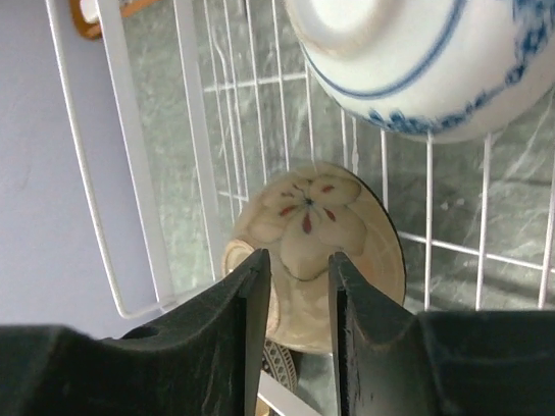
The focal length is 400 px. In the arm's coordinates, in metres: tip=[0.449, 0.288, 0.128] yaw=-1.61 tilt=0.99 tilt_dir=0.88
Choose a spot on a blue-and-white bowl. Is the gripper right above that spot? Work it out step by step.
Blue-and-white bowl: at (442, 55)
Spot straight below the gripper: (471, 195)
Error right in the image ≈ 0.031 m (as if seen from straight overhead; perspective puts the point's pixel left of the landing spot)
Error up in the image ≈ 0.070 m
Image right, in the arm's axes = (cos(yaw), sin(yaw)) = (cos(-1.61), sin(-1.61)) = (-0.039, -0.999)
Image up, in the arm's axes = (-sin(yaw), cos(yaw)) = (0.999, -0.039)
Move = error right × image right + error up × image up = 0.031 × (-0.039, -0.999) + 0.070 × (0.999, -0.039) = (0.069, -0.034) m
New position = tip + move = (0.449, 0.288) + (0.069, -0.034) = (0.518, 0.254) m
Length of the move = √(0.069² + (-0.034)²) = 0.077 m
Lined up (within 0.02 m)? 0.077 ≥ 0.02, so no
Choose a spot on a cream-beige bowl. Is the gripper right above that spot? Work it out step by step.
Cream-beige bowl: at (317, 212)
Spot straight below the gripper: (471, 195)
Error right in the image ≈ -0.035 m
Error up in the image ≈ 0.000 m
Image right, in the arm's axes = (cos(yaw), sin(yaw)) = (cos(-1.61), sin(-1.61)) = (-0.039, -0.999)
Image up, in the arm's axes = (-sin(yaw), cos(yaw)) = (0.999, -0.039)
Move = error right × image right + error up × image up = -0.035 × (-0.039, -0.999) + 0.000 × (0.999, -0.039) = (0.001, 0.035) m
New position = tip + move = (0.449, 0.288) + (0.001, 0.035) = (0.450, 0.323) m
Length of the move = √(0.001² + 0.035²) = 0.035 m
Lined up (within 0.02 m)? 0.035 ≥ 0.02, so no
